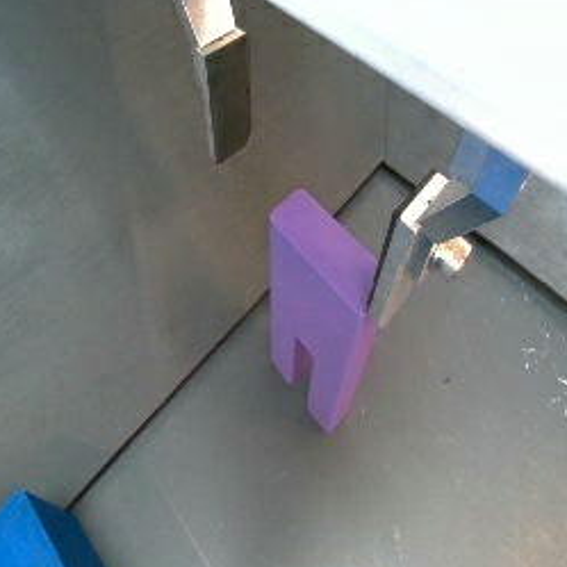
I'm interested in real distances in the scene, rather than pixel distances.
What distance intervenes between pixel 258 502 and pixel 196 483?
3.6cm

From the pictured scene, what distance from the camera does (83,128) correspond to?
0.18 meters

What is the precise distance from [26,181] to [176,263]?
0.08 metres

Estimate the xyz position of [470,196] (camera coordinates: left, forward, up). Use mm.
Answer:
(-49, 95, 17)

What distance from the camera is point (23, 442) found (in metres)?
0.17

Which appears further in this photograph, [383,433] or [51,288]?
[383,433]

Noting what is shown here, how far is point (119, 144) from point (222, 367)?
116mm

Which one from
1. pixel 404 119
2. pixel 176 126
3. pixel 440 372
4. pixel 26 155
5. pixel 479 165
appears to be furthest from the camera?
pixel 404 119

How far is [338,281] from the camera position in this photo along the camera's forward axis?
5.46 inches

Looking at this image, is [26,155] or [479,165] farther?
[26,155]

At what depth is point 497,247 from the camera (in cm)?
27.2

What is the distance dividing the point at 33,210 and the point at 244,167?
12.0 centimetres

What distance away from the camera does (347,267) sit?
0.14 metres

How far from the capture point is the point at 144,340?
0.20m

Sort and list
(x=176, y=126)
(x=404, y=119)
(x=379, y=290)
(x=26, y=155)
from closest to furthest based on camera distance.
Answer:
(x=379, y=290)
(x=26, y=155)
(x=176, y=126)
(x=404, y=119)

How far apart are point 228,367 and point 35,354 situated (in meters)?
0.11

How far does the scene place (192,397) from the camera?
0.22 metres

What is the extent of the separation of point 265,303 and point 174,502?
0.11m

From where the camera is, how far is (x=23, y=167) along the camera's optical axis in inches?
6.59

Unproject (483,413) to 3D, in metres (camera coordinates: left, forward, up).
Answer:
(-0.123, 0.220, -0.060)

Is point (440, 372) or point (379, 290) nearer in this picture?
point (379, 290)

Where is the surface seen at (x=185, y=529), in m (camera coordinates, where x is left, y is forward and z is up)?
(0.052, 0.188, -0.099)

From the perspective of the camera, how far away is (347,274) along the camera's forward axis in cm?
14.0
